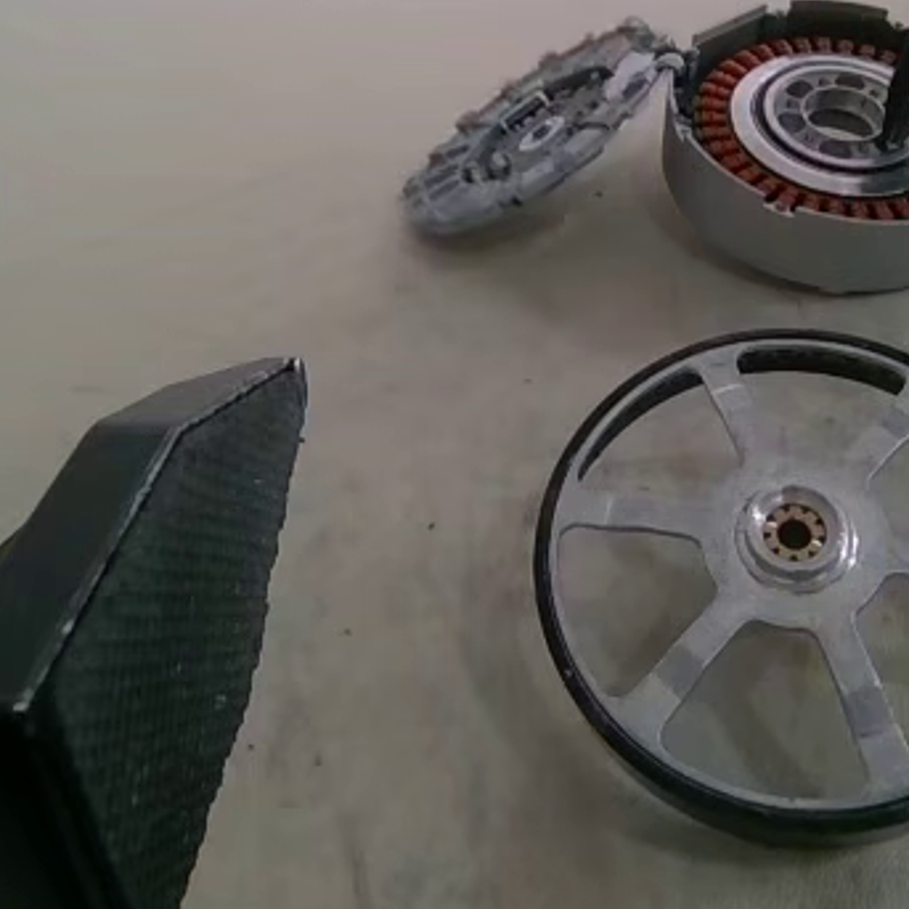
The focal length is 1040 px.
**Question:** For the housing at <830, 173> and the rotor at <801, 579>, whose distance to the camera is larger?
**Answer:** the housing

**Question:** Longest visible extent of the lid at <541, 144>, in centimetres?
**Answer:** 8.6 cm

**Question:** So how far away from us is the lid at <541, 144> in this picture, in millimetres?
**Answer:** 279 mm

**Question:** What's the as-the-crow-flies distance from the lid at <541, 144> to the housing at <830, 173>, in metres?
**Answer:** 0.076 m

